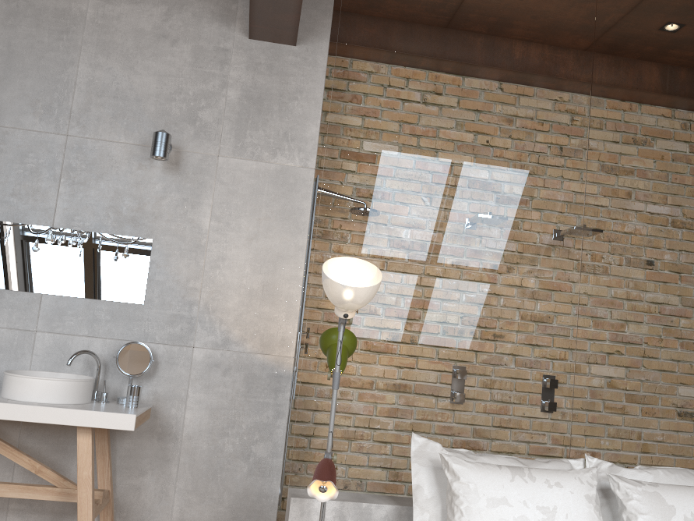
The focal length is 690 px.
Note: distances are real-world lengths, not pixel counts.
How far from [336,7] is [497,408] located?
8.91ft

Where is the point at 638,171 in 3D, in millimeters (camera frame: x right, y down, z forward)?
(1583, -480, 3757)

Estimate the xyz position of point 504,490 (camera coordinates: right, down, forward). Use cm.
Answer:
(66, 96, 288)

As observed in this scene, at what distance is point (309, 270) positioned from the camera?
14.8 feet

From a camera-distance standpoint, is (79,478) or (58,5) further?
(58,5)

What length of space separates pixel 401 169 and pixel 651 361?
1661 millimetres

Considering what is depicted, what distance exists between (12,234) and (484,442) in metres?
2.81

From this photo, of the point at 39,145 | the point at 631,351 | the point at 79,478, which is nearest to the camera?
the point at 79,478

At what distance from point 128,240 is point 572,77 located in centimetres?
264

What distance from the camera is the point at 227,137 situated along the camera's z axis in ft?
13.5

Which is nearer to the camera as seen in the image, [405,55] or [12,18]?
[405,55]

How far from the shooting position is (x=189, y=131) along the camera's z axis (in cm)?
408

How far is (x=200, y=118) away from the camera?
410cm

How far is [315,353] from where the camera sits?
11.2 feet

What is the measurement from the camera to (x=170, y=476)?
151 inches

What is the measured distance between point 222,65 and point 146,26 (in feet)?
1.64

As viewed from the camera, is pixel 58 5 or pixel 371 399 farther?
pixel 58 5

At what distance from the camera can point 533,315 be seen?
3583 mm

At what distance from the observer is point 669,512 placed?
2.97 meters

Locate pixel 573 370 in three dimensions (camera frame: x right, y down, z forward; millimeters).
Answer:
(1174, 571, 3578)

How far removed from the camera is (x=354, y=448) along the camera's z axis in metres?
3.38

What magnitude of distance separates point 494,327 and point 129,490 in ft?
7.16

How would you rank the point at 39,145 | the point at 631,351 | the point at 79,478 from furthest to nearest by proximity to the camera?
the point at 39,145 > the point at 631,351 > the point at 79,478
